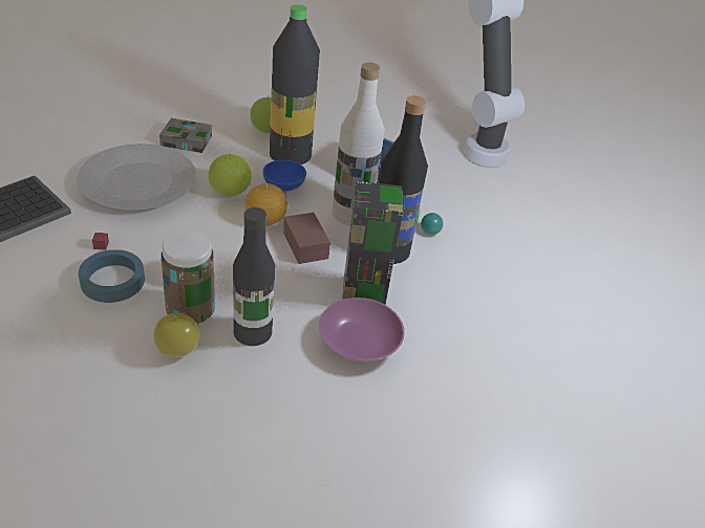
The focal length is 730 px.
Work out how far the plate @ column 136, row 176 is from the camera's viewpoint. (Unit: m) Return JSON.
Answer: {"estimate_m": 1.39}
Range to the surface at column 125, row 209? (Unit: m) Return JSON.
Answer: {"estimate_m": 1.29}
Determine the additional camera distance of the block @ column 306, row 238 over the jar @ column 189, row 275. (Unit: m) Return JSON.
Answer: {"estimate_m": 0.20}
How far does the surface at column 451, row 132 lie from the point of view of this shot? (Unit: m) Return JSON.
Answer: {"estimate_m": 1.65}
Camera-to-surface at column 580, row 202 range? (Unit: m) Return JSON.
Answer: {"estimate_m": 1.49}
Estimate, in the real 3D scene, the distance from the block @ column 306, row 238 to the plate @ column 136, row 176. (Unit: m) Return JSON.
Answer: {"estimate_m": 0.38}
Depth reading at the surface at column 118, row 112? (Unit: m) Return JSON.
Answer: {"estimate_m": 1.57}
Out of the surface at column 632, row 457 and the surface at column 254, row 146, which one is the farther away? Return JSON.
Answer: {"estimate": "surface at column 254, row 146"}
